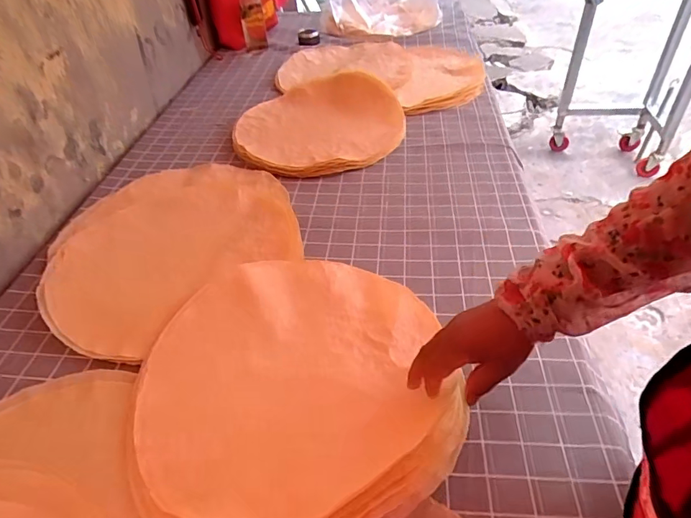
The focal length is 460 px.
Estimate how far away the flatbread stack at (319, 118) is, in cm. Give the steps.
Endpoints: (235, 152), (402, 107)
Real span ≈ 36.7 cm
Apparent span = √((402 − 235)² + (152 − 107)²) = 173 px
Distance from the camera = focal length × real span / apparent span = 460 × 36.7 / 173 = 97.6 cm
